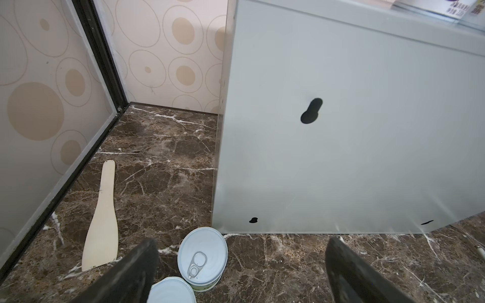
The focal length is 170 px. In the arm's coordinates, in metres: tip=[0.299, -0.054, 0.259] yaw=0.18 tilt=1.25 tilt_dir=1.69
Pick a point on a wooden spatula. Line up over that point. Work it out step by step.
Wooden spatula: at (100, 253)
Going straight down, the gripper lands at: (210, 302)
Gap right in the image ≈ -0.191 m
Gap up in the image ≈ 0.058 m
Image right, in the arm's axes = (cos(yaw), sin(yaw)) = (cos(0.18), sin(0.18)) = (0.984, 0.179)
Image up, in the arm's axes = (-sin(yaw), cos(yaw)) = (-0.179, 0.984)
Move = gap right · image right + gap up · image up = -0.191 · (0.984, 0.179) + 0.058 · (-0.179, 0.984) = (-0.198, 0.023) m
Target = tip + move = (0.299, -0.054) + (-0.198, 0.023) = (0.101, -0.031) m
Length of the move = √((-0.198)² + 0.023²) = 0.199 m
Lined up already (within 0.02 m)? 0.199 ≥ 0.02, so no
